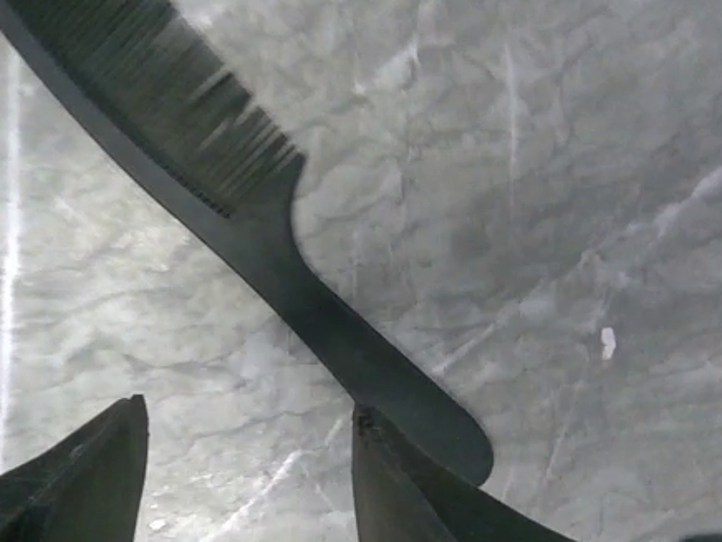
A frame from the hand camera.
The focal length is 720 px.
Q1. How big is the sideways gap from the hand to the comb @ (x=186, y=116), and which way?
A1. 1.6 cm to the left.

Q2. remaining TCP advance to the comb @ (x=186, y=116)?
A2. Approx. 7.1 cm.

